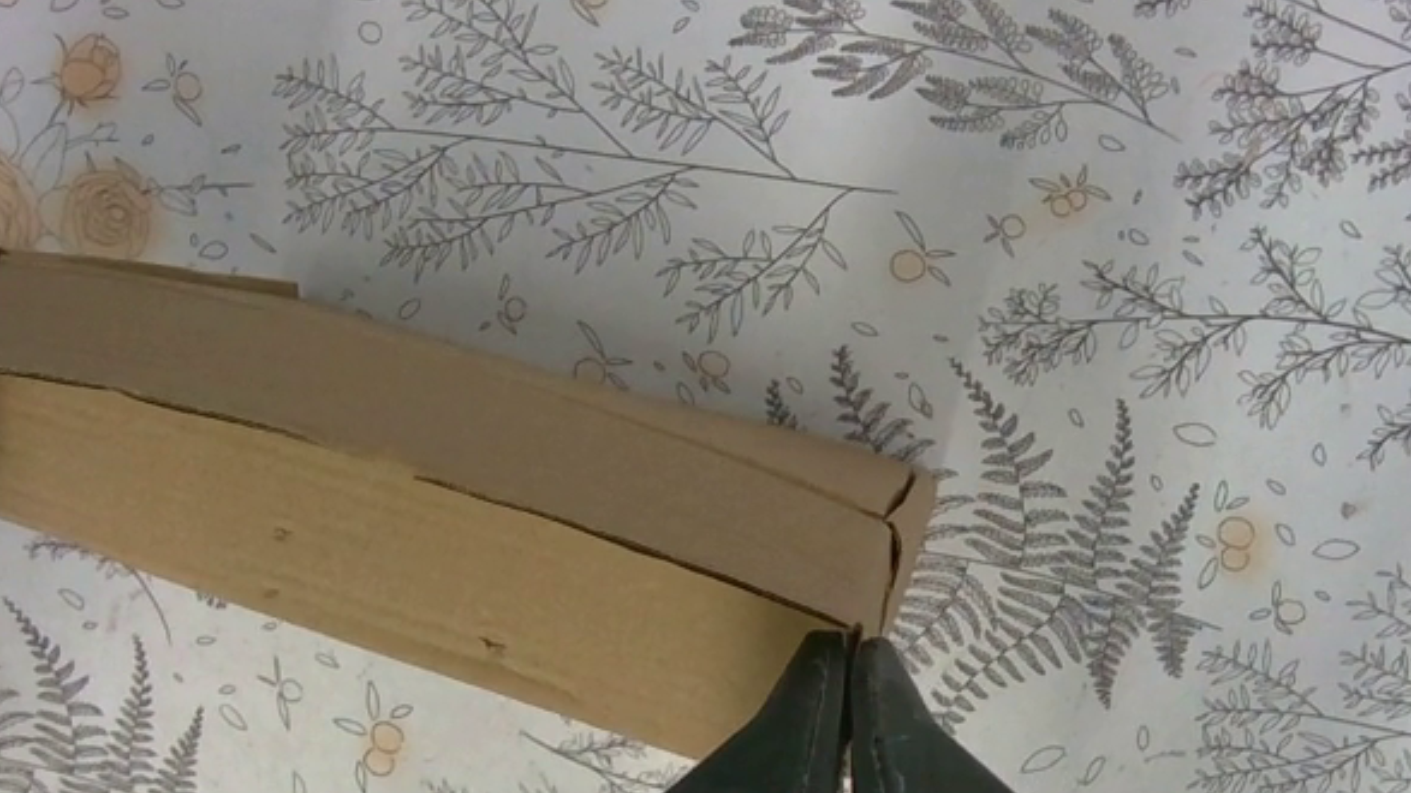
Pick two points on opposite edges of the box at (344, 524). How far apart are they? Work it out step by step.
Physical size: about 5.7 cm
Edges: (315, 628), (399, 332)
Size in the image = sqrt((399 - 315)^2 + (628 - 332)^2) = 308 px
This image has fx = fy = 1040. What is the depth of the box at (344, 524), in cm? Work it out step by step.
Depth = focal length * physical size / size in the image = 1040 * 5.7 / 308 = 19.2 cm
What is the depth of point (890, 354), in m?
0.266
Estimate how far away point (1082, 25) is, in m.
0.252
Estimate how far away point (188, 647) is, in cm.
29.9
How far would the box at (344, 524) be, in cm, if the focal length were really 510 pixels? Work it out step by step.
Depth = focal length * physical size / size in the image = 510 * 5.7 / 308 = 9.4 cm
